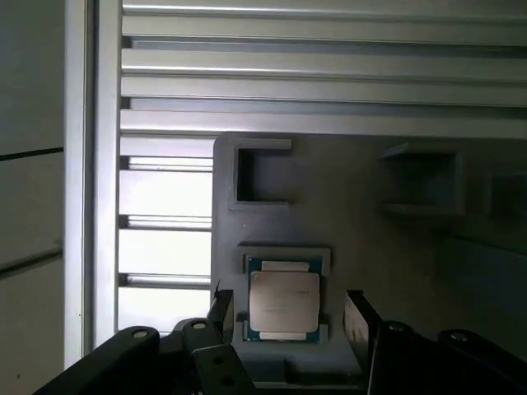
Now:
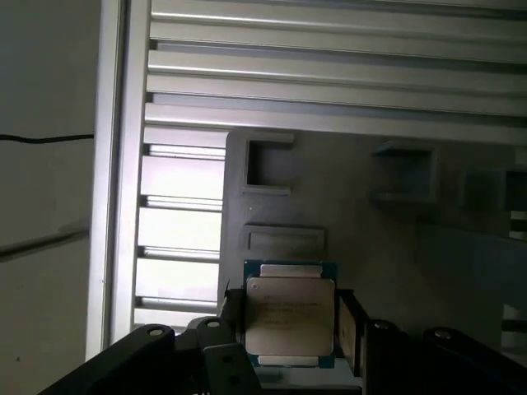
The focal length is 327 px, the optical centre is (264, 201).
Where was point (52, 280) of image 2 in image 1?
[51, 293]
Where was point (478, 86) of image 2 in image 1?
[501, 75]
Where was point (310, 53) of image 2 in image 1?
[306, 45]
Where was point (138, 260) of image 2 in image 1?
[120, 289]
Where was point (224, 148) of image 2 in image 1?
[211, 158]
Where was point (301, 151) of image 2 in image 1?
[301, 157]
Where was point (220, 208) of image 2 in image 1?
[209, 227]
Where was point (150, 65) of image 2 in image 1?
[124, 66]
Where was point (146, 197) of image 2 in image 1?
[126, 216]
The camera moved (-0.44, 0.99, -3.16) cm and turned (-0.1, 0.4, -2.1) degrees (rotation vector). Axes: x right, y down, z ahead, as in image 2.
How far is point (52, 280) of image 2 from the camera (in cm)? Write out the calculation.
In image 1: (51, 293)
Lens distortion: small
With the camera's turn undone = (51, 293) rotated by (0.1, -0.4, 2.1) degrees = (45, 285)
Parallax in x = 45 - 52 = -7 px, too small to triangulate
Estimated depth: about 108.8 cm
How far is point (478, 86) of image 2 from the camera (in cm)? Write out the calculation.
In image 1: (501, 75)
Lens distortion: small
With the camera's turn undone = (501, 75) rotated by (0.1, -0.4, 2.1) degrees = (502, 84)
Parallax in x = 502 - 478 = 24 px
Pixels from centre = 502 - 264 = 238 px
Depth = (focal length * move right - pixels from centre * move ahead) / parallax = (327 * (-0.44) - 238 * (-3.16)) / 24 = (-143.88 - (-752.08)) / 24 = 608.2 / 24 = 25.3 cm
